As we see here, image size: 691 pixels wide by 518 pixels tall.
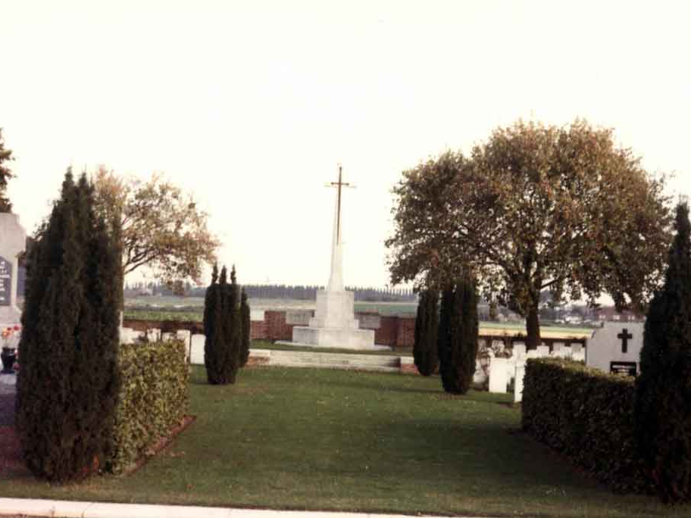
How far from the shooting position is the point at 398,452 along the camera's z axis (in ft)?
42.2

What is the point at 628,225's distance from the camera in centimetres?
3446

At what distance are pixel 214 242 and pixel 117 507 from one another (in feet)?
129

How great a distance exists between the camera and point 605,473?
35.8ft

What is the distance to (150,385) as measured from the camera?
12.0m

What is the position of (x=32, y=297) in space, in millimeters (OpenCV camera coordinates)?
(-3281, 402, 9938)

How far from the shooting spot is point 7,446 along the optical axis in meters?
11.5

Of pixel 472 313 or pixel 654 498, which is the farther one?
pixel 472 313

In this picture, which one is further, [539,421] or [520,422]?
[520,422]

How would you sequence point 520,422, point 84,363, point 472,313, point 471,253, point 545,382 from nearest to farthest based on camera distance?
point 84,363, point 545,382, point 520,422, point 472,313, point 471,253

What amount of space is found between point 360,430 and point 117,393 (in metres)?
5.85

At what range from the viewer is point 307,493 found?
957cm

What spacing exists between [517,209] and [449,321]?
10.4 meters

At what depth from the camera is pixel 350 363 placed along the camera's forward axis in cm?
3247

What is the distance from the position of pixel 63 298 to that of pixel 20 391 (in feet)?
3.56

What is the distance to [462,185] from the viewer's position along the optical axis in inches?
1374

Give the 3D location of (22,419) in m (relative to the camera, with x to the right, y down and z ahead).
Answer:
(-3.30, 1.64, 9.67)

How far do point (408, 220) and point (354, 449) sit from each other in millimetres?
24661

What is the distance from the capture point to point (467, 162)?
3658 centimetres

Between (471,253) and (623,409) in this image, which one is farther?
(471,253)

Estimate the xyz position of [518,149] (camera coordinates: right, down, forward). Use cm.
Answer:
(645, -408, 3510)

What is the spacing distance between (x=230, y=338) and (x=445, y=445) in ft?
33.0

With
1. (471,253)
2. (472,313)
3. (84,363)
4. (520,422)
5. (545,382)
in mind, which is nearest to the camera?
(84,363)
